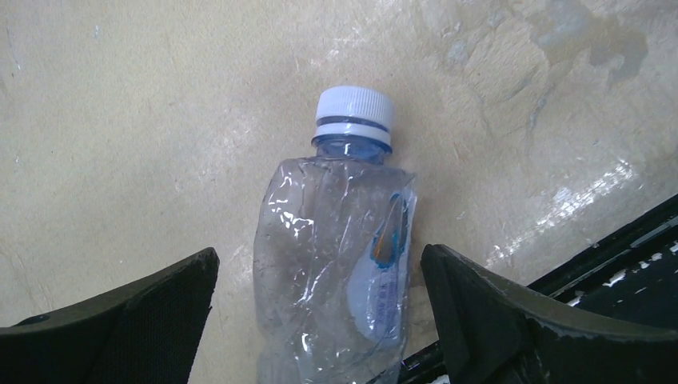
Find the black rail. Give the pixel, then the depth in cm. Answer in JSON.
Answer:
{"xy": [608, 256], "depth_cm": 14.6}

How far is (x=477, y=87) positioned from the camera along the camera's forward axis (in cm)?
15.4

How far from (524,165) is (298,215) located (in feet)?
0.337

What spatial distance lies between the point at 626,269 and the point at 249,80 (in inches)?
7.59

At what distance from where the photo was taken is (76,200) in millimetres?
196

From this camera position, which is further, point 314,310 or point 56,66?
point 56,66

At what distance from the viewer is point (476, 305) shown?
3.81 inches

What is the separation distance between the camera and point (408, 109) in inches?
6.29

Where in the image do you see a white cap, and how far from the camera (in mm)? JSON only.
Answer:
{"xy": [355, 116], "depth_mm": 139}

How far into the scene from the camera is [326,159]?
0.491 feet

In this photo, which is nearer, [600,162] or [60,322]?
[60,322]

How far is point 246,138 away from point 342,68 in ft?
0.194

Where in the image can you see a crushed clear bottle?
[324,208]

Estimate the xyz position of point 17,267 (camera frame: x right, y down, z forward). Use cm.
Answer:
(-19.7, 4.4, 20.5)

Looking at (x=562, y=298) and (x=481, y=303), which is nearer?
(x=481, y=303)

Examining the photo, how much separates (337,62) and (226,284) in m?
0.126

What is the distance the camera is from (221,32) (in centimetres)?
17.6

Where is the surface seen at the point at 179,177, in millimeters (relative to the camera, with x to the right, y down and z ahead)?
(-88, -10, 183)

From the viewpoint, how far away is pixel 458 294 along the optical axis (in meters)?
0.110

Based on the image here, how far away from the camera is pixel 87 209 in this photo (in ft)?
0.638
